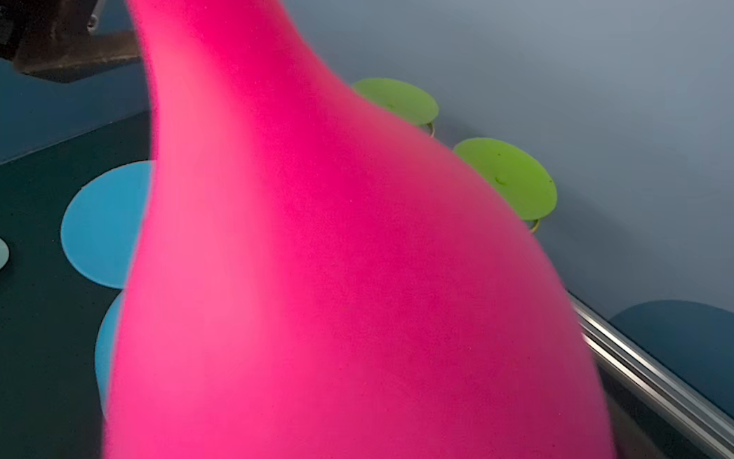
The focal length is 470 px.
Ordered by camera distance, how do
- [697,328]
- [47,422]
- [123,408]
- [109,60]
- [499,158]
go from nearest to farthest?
1. [123,408]
2. [109,60]
3. [499,158]
4. [47,422]
5. [697,328]

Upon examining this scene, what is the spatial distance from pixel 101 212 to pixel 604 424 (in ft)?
0.763

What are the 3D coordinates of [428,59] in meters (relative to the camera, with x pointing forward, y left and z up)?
(0.617, -0.084, 0.220)

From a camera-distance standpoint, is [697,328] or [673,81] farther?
[697,328]

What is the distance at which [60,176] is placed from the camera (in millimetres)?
674

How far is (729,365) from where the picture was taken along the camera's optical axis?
0.565 metres

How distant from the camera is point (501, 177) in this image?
328mm

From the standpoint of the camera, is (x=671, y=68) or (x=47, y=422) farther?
(x=47, y=422)

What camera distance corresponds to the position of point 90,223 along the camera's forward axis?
230 millimetres

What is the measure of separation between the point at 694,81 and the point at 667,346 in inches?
12.20

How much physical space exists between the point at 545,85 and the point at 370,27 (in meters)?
0.265

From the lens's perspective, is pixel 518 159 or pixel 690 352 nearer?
pixel 518 159

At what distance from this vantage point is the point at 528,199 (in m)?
0.318

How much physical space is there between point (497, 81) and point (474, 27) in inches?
2.76

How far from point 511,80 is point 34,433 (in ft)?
1.978

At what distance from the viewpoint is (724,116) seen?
436mm

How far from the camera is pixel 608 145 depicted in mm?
520

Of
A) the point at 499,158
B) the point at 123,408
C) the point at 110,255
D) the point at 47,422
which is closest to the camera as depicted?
the point at 123,408

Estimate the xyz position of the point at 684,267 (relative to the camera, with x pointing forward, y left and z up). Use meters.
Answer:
(0.538, -0.348, -0.034)

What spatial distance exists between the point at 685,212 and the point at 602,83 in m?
0.153

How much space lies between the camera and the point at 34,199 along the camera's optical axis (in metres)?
0.643

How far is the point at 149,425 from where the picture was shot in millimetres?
64

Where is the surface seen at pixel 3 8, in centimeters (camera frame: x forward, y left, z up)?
(15.3, 12.8, 7.2)
